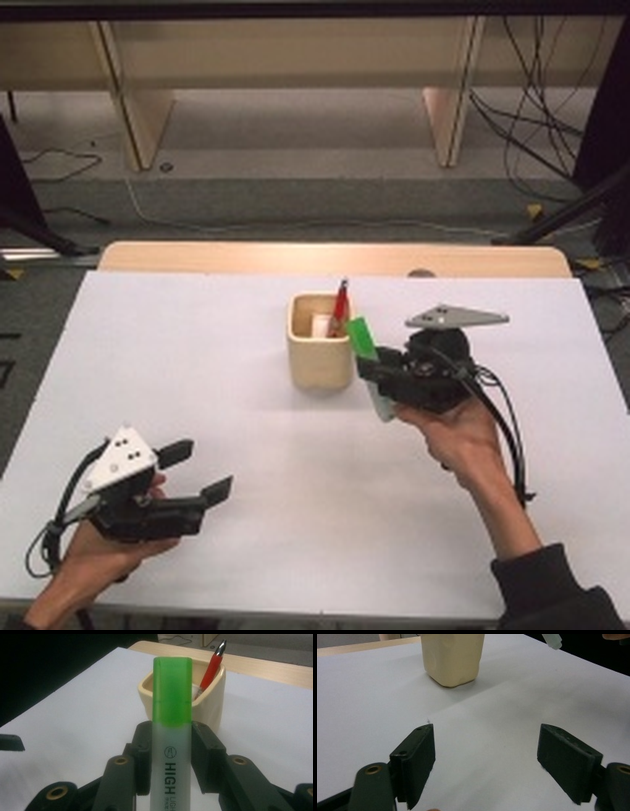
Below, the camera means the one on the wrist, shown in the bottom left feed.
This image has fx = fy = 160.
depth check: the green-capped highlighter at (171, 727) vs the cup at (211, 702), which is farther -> cup
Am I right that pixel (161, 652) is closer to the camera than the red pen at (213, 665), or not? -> No.
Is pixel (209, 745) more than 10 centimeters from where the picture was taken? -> No.
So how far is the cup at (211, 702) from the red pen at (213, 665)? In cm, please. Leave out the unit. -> 4.5
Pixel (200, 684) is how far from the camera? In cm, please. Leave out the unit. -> 22.2
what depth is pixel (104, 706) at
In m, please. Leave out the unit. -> 0.364
